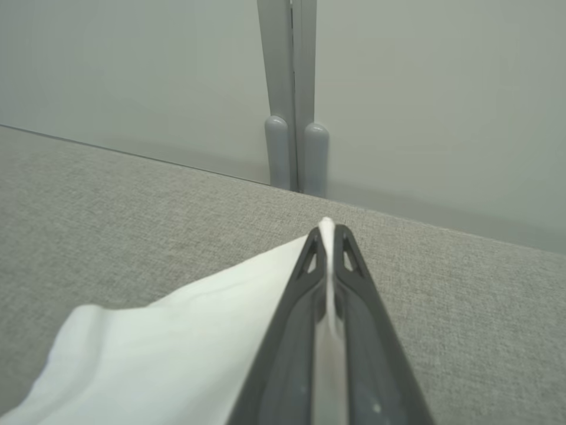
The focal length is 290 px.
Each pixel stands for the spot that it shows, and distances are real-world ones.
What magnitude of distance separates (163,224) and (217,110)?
1.155 ft

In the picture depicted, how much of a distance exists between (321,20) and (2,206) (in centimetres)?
33.0

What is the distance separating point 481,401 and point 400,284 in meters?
0.06

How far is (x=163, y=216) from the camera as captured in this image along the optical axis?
18.8cm

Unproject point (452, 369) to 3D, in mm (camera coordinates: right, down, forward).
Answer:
(71, 67, 114)

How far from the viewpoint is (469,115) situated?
33.4 centimetres

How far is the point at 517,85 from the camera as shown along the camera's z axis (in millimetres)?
282

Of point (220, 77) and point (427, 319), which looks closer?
point (427, 319)

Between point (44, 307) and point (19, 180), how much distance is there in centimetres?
12.2

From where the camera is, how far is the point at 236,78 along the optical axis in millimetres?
427

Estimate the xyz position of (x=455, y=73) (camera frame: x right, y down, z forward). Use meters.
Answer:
(0.196, -0.159, 0.306)

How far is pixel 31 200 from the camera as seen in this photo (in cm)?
19.7

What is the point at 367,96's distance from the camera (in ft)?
1.21

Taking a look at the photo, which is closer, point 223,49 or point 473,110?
point 473,110

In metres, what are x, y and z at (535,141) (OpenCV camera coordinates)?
(0.306, -0.087, 0.312)

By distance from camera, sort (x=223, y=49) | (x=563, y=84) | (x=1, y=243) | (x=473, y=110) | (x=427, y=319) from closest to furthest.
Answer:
(x=427, y=319) < (x=1, y=243) < (x=563, y=84) < (x=473, y=110) < (x=223, y=49)

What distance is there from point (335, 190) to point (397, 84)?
0.21 metres

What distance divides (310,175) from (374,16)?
10.28 inches

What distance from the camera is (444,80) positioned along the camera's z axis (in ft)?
1.04

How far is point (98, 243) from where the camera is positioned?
6.67 inches

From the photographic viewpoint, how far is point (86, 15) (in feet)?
1.39

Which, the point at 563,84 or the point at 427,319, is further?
the point at 563,84

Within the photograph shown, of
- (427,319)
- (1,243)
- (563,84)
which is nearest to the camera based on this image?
(427,319)
